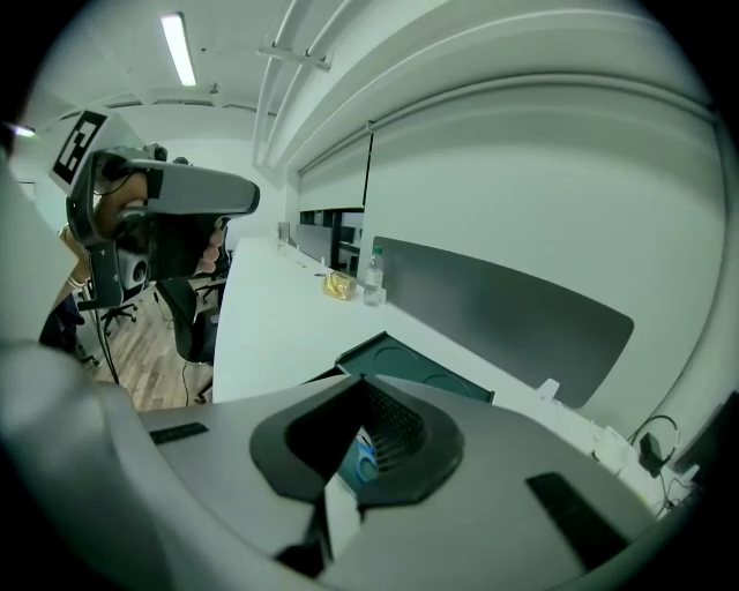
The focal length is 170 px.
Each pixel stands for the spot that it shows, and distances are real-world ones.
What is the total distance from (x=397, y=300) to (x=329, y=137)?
1.59 meters

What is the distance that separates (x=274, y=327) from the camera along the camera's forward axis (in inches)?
18.20

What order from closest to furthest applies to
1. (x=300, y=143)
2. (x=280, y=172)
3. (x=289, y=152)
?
(x=300, y=143)
(x=289, y=152)
(x=280, y=172)

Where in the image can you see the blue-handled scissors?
(365, 462)

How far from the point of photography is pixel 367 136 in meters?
1.04

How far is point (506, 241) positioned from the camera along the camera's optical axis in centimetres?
53.3

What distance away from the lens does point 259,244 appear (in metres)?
1.76

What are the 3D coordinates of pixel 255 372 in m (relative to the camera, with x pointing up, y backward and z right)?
(-0.168, -0.309, -0.238)

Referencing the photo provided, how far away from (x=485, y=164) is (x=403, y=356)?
0.78 metres

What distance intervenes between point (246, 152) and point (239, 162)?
212 millimetres

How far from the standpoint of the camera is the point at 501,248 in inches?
21.75

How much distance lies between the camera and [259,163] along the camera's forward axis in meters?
2.31

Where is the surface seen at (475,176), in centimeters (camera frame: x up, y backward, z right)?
(47.9, -57.1, 43.6)

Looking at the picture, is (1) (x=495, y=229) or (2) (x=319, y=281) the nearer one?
(1) (x=495, y=229)

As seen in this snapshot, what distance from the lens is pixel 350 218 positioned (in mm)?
1950

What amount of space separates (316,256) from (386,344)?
104.5cm

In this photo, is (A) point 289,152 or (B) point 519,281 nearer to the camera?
(B) point 519,281

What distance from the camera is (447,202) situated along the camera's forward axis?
69.9 centimetres
